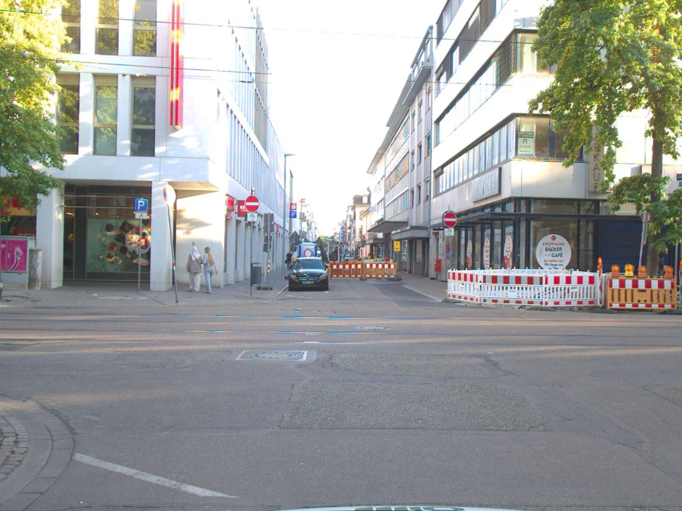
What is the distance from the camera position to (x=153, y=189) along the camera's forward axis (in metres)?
25.2

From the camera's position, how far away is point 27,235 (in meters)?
28.9

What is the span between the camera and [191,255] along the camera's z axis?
28.8 meters

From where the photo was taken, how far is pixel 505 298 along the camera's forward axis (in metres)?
24.3

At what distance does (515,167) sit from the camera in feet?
85.0

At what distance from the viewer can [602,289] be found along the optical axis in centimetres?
2066

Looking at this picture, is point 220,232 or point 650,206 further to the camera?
point 220,232

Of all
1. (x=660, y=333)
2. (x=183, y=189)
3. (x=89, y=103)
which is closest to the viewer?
(x=660, y=333)

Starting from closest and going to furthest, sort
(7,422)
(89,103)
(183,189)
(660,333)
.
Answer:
1. (7,422)
2. (660,333)
3. (89,103)
4. (183,189)

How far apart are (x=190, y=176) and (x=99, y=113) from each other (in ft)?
13.4

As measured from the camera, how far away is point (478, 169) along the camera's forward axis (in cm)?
3227

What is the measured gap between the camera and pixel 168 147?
25.3 m

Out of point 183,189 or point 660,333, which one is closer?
point 660,333

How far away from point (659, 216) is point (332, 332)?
1326 cm

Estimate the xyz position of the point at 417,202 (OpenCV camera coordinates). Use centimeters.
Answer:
(599, -395, 5341)

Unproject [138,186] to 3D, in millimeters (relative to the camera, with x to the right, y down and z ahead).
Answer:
(-7399, -2407, 25555)

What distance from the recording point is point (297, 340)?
12.9 m

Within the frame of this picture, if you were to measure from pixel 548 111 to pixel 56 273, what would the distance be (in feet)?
59.2

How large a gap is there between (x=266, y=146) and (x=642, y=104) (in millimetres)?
31461

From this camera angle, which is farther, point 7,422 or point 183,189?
point 183,189

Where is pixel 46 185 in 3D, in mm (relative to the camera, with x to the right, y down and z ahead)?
(-8937, -2030, 21352)

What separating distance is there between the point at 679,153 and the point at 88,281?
22956mm

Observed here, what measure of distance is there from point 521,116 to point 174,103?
1284 centimetres
